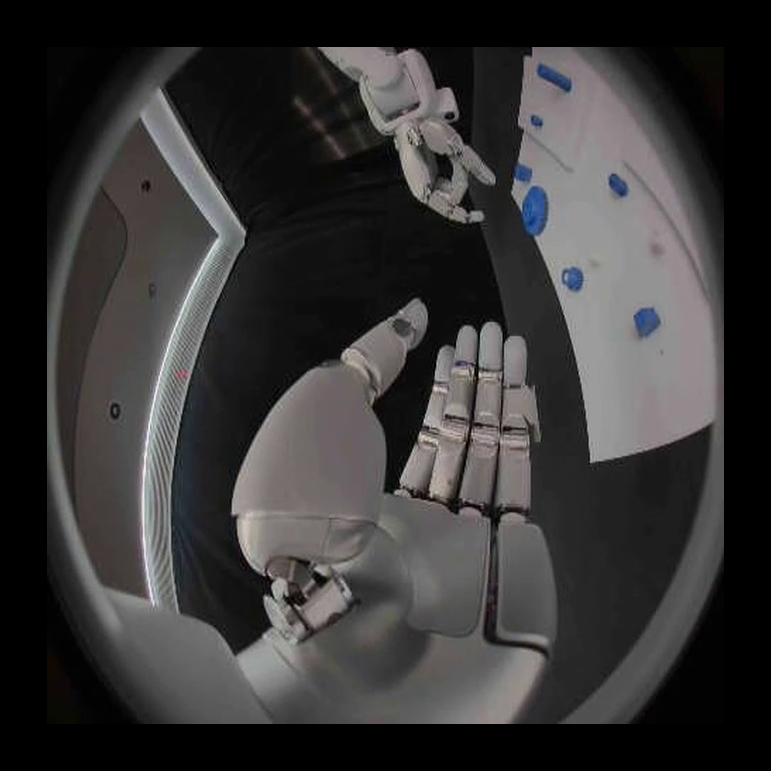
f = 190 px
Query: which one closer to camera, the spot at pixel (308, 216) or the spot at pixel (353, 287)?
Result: The spot at pixel (353, 287).
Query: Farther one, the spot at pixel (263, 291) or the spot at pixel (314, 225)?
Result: The spot at pixel (314, 225).
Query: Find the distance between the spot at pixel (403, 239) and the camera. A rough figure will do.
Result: About 0.98 m.
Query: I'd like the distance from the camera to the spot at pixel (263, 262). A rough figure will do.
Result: About 1.11 m.
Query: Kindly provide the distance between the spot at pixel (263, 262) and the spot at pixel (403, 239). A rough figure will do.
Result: About 0.99 m.
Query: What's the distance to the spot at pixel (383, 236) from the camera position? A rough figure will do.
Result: About 1.01 m.
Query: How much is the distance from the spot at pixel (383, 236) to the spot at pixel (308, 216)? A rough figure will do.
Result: About 0.72 m.
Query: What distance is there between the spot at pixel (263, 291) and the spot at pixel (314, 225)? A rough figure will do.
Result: About 0.54 m.
